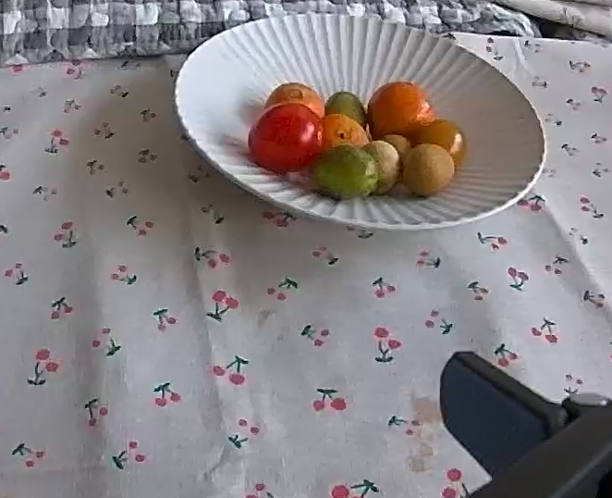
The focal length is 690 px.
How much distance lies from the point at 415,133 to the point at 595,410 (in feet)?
1.00

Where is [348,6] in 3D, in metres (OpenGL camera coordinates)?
(0.034, 0.178, -0.489)

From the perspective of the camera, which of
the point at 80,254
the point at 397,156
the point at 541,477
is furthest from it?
the point at 397,156

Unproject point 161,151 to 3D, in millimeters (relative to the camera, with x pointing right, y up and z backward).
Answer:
(-83, 56, -390)

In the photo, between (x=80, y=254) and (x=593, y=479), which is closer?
(x=593, y=479)

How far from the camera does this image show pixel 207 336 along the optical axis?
30.6 centimetres

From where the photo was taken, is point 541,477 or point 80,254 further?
point 80,254

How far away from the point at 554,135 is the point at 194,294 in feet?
0.92

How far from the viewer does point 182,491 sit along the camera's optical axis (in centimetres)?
24.9

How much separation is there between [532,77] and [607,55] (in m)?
0.09

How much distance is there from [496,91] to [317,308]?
0.20m

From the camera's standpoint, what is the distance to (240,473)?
0.849 feet

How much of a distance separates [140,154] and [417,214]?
0.535ft

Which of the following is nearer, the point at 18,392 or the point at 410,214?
the point at 18,392

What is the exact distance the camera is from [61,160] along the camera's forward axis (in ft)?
1.24

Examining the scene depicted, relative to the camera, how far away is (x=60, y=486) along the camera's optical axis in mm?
243

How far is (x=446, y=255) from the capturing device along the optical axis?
0.36m

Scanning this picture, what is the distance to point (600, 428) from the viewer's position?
0.294 feet

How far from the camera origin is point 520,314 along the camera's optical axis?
33.3 cm

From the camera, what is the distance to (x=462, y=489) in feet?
0.86

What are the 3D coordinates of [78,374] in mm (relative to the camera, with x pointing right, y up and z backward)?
(-96, -55, -280)

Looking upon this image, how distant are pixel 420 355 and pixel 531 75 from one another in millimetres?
280

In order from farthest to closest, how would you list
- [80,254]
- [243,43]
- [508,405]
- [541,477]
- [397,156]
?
[243,43] → [397,156] → [80,254] → [508,405] → [541,477]
